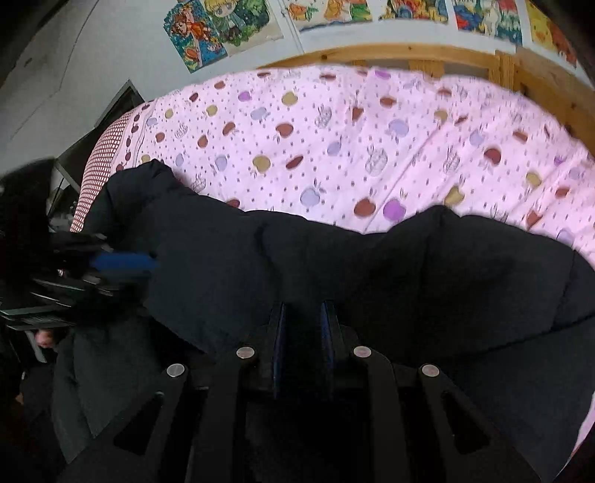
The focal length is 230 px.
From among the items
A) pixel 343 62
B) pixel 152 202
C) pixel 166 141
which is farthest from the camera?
pixel 343 62

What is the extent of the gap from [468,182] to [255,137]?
213 mm

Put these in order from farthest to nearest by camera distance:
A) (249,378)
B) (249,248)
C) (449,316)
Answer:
(249,248) > (449,316) > (249,378)

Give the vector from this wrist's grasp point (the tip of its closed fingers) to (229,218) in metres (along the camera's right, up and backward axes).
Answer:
(-0.050, 0.060, -0.026)

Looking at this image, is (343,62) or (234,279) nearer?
(234,279)

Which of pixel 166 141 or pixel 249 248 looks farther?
pixel 166 141

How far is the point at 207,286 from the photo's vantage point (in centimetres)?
13.5

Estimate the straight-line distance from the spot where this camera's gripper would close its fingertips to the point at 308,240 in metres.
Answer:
0.044

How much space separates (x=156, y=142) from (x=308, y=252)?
0.308m

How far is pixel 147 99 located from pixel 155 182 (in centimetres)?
132.6

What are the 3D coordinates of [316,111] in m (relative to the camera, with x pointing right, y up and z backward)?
(0.019, 0.148, -0.211)

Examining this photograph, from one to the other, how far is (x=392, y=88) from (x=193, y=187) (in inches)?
10.11

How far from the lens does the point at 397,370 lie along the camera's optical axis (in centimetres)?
6.9

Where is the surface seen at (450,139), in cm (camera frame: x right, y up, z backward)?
(13.2, 9.6, -14.9)

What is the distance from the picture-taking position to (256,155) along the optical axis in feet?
0.747

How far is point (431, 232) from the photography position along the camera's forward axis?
4.56 inches

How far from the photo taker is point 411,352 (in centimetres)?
9.5

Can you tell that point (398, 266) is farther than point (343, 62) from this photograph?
No

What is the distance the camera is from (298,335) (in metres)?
0.112

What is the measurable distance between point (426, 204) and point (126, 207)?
0.293m

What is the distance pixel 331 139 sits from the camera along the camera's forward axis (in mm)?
200

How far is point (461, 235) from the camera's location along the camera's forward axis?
0.104 metres

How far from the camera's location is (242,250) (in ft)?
0.454

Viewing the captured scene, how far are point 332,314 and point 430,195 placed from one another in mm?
121

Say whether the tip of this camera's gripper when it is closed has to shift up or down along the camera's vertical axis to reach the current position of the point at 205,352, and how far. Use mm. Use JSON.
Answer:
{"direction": "down", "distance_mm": 25}

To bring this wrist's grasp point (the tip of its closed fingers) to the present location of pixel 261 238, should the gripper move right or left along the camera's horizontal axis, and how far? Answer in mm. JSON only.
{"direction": "left", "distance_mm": 24}

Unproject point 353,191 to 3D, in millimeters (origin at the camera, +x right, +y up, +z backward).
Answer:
(46, 49, -182)
